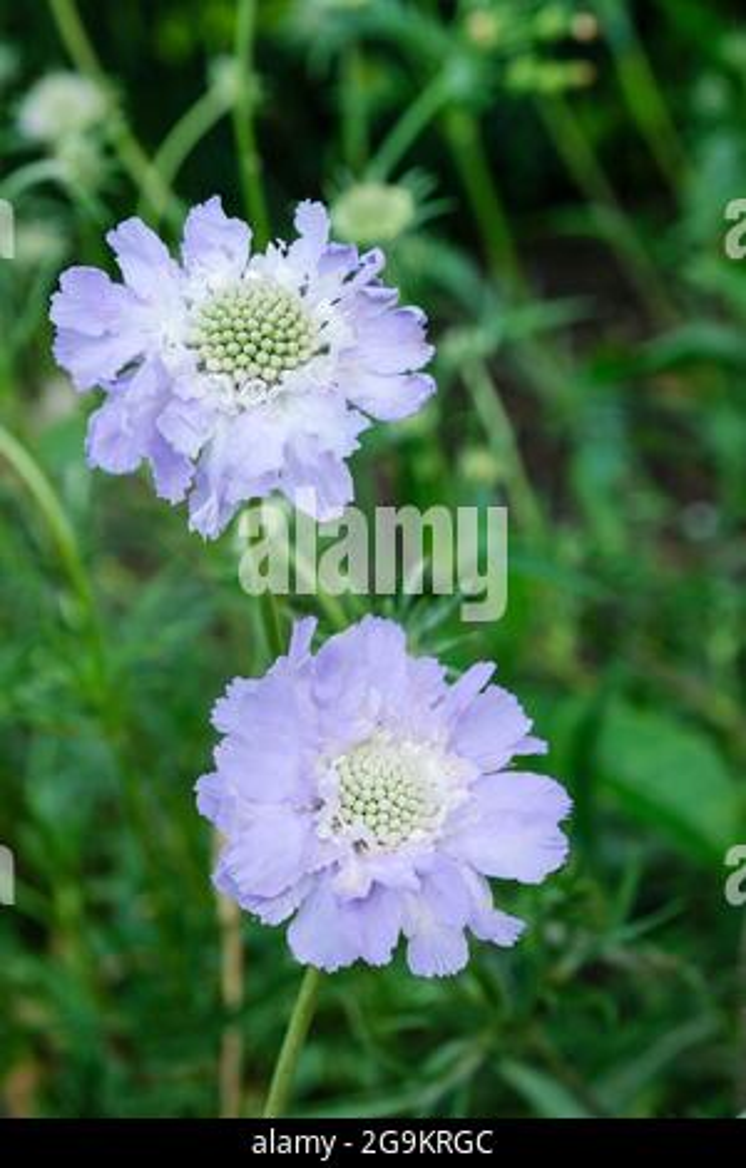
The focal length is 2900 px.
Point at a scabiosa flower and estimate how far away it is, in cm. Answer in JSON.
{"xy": [237, 359], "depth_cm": 46.0}
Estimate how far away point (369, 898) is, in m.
0.439
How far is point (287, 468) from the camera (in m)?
0.450
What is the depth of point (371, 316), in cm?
46.1
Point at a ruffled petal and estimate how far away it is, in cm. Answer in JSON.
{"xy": [511, 828], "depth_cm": 44.7}
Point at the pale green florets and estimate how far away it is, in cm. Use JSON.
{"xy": [254, 334], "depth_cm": 46.2}
